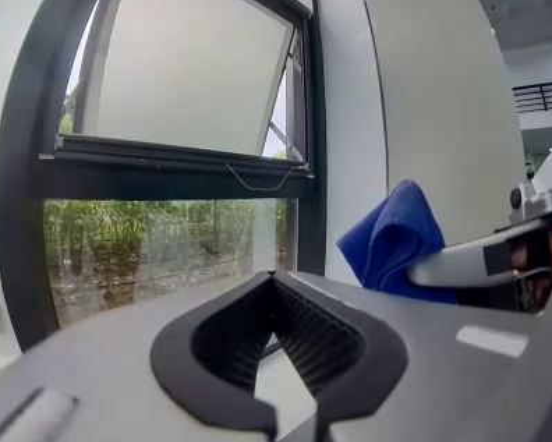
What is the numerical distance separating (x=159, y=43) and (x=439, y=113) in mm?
927

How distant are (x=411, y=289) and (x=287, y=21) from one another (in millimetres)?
1082

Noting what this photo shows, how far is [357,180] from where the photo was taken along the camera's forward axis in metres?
0.745

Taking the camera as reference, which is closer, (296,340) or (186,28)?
(296,340)

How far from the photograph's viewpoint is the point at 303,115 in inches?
30.52

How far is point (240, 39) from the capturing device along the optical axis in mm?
620

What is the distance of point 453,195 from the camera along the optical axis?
53.4 cm

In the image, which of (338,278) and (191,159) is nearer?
(191,159)

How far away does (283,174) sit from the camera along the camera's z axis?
2.358 ft

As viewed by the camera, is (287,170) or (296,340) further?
(287,170)

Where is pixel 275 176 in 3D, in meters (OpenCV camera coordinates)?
(-0.002, -0.150, 0.700)

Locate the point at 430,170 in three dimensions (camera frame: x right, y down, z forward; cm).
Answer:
(49.1, -13.9, 56.9)

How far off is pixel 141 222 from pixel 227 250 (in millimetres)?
326

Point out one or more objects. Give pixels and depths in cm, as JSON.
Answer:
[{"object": "cloth", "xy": [393, 237], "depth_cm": 13.3}]

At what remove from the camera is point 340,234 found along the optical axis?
32.68 inches

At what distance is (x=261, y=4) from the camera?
58.1 cm

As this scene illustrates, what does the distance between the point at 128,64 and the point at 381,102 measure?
0.841 m

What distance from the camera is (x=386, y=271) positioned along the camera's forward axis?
0.139 m
